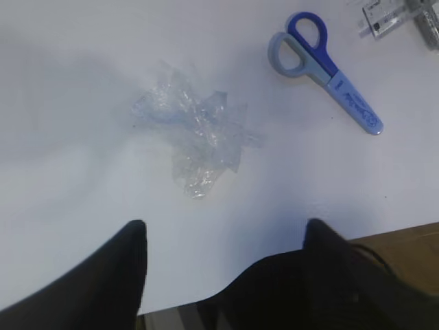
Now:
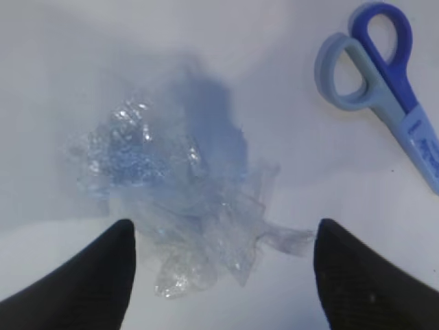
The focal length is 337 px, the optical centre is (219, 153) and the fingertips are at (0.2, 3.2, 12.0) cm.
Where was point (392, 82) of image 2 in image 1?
[318, 58]
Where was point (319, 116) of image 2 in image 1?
[275, 83]
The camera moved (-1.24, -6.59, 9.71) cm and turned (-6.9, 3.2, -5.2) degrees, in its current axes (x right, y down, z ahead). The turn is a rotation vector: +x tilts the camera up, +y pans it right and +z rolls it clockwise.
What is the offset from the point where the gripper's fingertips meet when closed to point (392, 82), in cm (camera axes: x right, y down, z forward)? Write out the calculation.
In image 1: (318, 58)
Lens distortion: small
Without the rotation = (318, 58) rotated by (6.9, -3.2, 5.2) degrees = (312, 23)
Parallax in x = 312 − 392 = -80 px
Pixels from centre = 312 − 219 = 93 px
Depth = (focal length × move right − pixels from centre × move ahead) / parallax = (337 × (-1.24) − 93 × 9.71) / (-80) = (-417.88 − 903.03) / (-80) = -1320.91 / (-80) = 16.5 cm
Right of the camera ≈ 8.3 cm
Down from the camera ≈ -3.4 cm
From the fingertips = (right, down, depth) − fingertips = (8.3, -3.4, 16.5) − (0.2, 3.2, 12.0) = (8.1, -6.6, 4.5) cm
Between the fingers? no
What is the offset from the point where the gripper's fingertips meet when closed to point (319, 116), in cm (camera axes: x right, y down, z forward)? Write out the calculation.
In image 1: (275, 83)
Lens distortion: small
Without the rotation = (275, 83) rotated by (6.9, -3.2, 5.2) degrees = (265, 45)
Parallax in y = 45 − 116 = -71 px
Pixels from centre = 45 − 153 = -108 px
Depth = (focal length × move down − pixels from centre × move ahead) / parallax = (337 × (-6.59) − (-108) × 9.71) / (-71) = (-2220.83 − (-1048.68)) / (-71) = -1172.15 / (-71) = 16.5 cm
Right of the camera = (x − centre x) × depth / focal length = (319 − 219) × 16.5 / 337 = 4.9 cm
Down from the camera = (y − centre y) × depth / focal length = (116 − 153) × 16.5 / 337 = -1.8 cm
From the fingertips = (right, down, depth) − fingertips = (4.9, -1.8, 16.5) − (0.2, 3.2, 12.0) = (4.7, -5.0, 4.5) cm
Between the fingers? no
